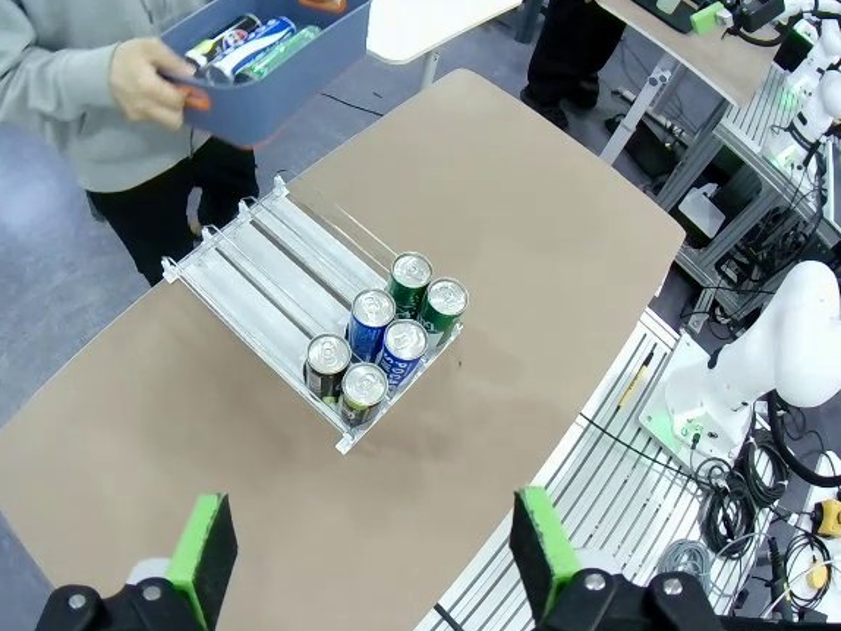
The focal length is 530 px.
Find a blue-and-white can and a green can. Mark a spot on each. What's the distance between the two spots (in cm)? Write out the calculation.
Blue-and-white can: pixel (406, 338), depth ≈ 60.2 cm
Green can: pixel (409, 277), depth ≈ 63.7 cm
Difference across the image ≈ 7.5 cm
Depth difference = 63.7 − 60.2 = 3.5 cm
Distance = √(difference across the image² + depth difference²) = √(7.5² + 3.5²) = 8.3 cm
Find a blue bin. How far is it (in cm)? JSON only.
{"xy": [243, 113], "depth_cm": 54.6}
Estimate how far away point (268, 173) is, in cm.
200.3
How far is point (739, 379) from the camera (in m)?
0.731
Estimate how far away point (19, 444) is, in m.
0.620
